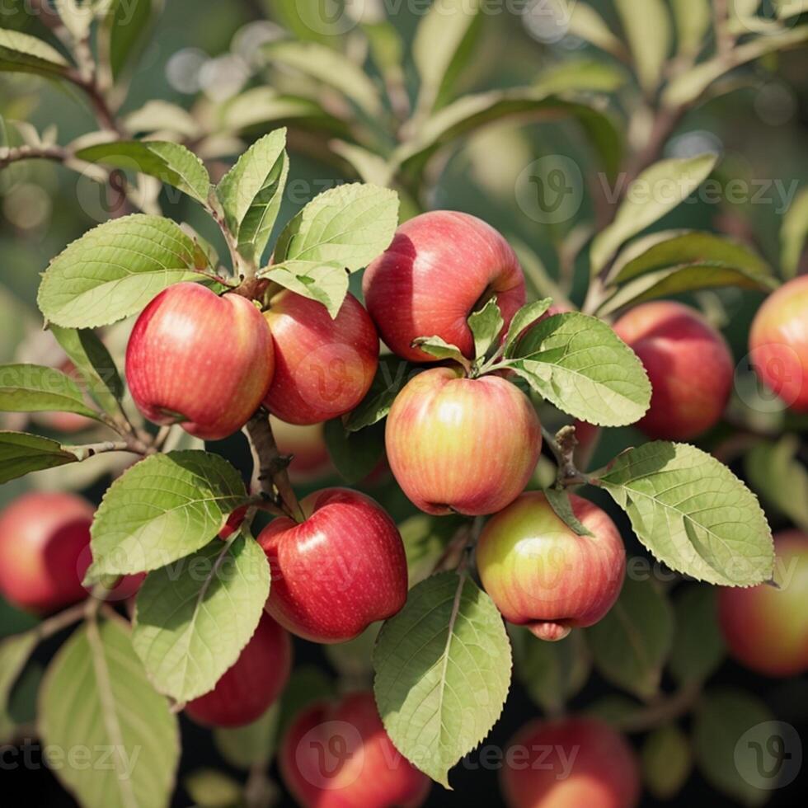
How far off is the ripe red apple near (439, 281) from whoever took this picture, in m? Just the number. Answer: 0.583
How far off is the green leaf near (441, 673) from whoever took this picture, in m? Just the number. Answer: 0.592
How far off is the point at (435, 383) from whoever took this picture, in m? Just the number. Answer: 0.571
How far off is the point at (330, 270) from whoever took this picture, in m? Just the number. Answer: 0.543
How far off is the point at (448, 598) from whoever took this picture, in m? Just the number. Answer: 0.617
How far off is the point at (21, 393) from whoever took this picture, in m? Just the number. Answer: 0.603
